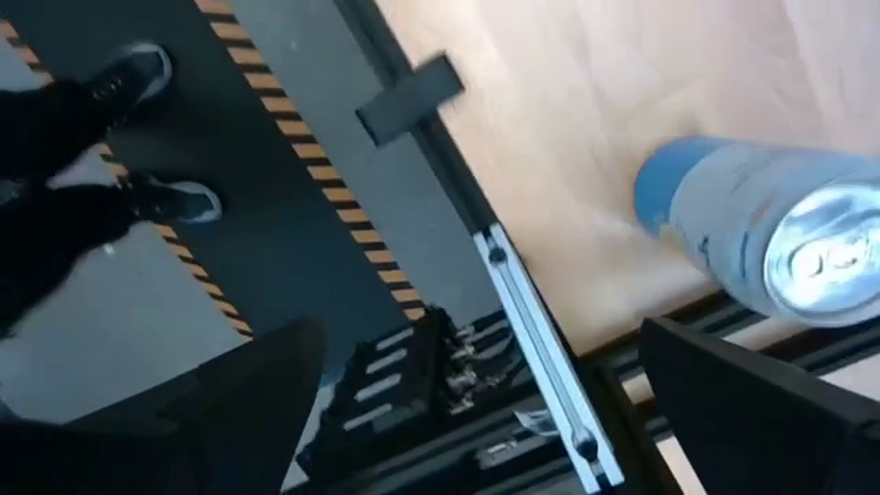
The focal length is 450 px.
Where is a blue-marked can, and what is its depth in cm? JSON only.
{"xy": [765, 208], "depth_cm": 15.6}
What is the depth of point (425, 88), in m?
0.251
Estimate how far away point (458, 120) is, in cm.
26.3
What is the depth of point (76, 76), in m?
1.064
